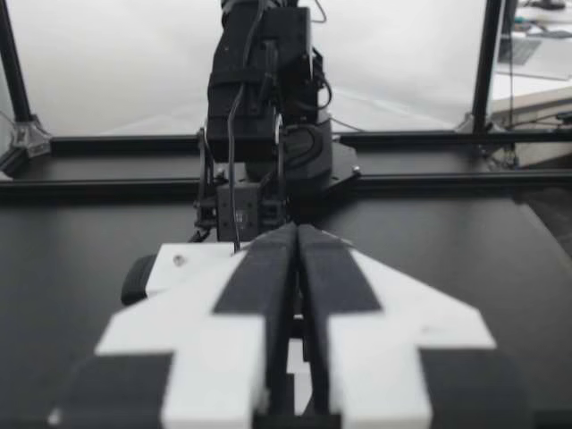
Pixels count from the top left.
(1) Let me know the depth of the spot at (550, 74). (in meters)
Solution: 1.167
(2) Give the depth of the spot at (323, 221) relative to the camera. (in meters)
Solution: 0.692
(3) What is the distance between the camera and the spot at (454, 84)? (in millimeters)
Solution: 926
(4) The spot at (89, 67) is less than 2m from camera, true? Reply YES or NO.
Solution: YES
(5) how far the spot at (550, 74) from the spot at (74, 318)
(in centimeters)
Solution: 103.1
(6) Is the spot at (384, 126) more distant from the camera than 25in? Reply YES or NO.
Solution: YES
